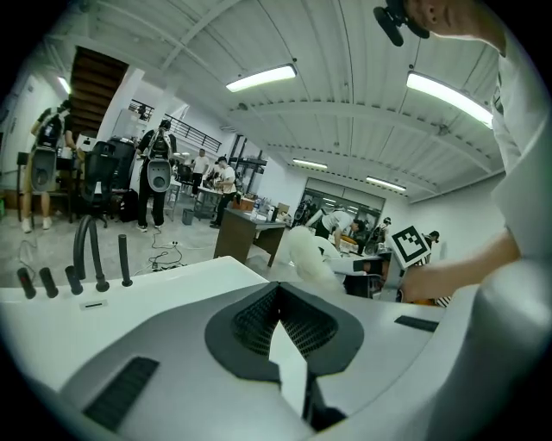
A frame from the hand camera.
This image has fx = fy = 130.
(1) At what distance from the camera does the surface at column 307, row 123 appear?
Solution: 2.40 metres from the camera.
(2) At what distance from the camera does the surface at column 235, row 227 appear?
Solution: 1.29 metres from the camera.
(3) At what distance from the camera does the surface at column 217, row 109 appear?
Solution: 2.36 metres from the camera.
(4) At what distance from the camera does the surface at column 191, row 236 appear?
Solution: 1.96 metres from the camera.
